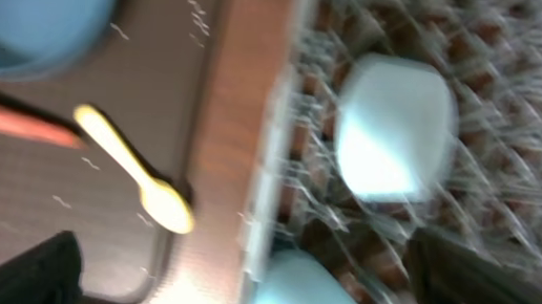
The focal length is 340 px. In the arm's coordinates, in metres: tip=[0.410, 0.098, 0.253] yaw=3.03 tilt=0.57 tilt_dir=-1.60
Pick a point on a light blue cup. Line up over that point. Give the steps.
Light blue cup: pixel (17, 1)
Spot straight below the gripper: (251, 202)
Offset right in the picture ≈ -0.263 m
Offset up in the picture ≈ 0.221 m
Picture right, in the arm's axes = (cos(yaw), sin(yaw)) = (cos(3.03), sin(3.03)) = (-0.994, 0.111)
Picture up, in the arm's axes = (-sin(yaw), cos(yaw)) = (-0.111, -0.994)
Move = offset right * picture right + offset up * picture up = -0.263 * (-0.994, 0.111) + 0.221 * (-0.111, -0.994) = (0.237, -0.249) m
Target = tip + move = (0.410, 0.098) + (0.237, -0.249) = (0.647, -0.151) m
Distance to move = sqrt(0.237^2 + (-0.249)^2) = 0.344 m
Lined up to begin with (within 0.02 m)? 0.344 >= 0.02, so no
